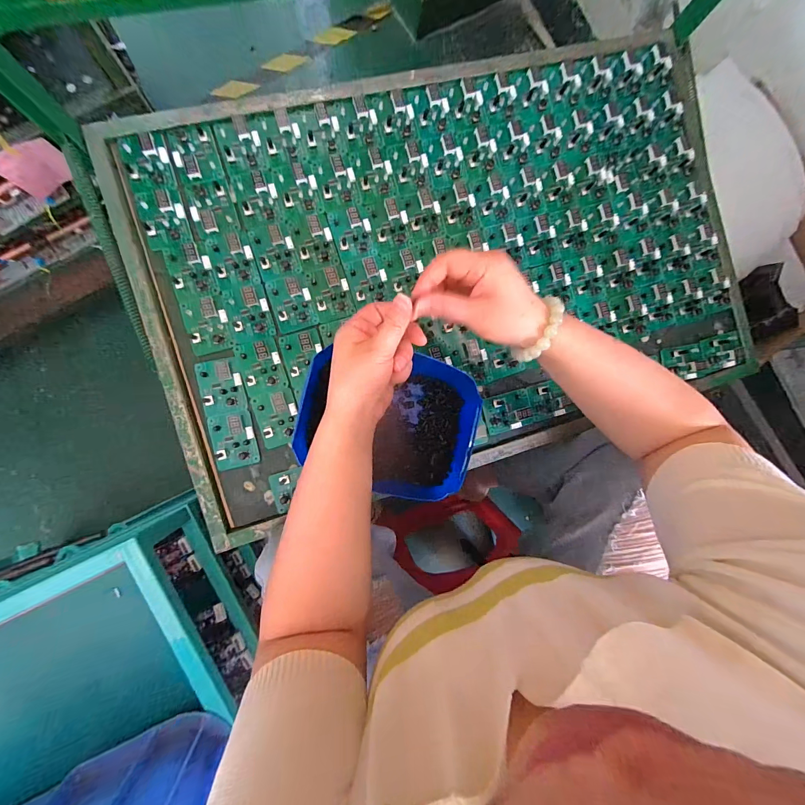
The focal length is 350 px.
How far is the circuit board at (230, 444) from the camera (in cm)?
44.3
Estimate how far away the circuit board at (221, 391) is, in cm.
44.3
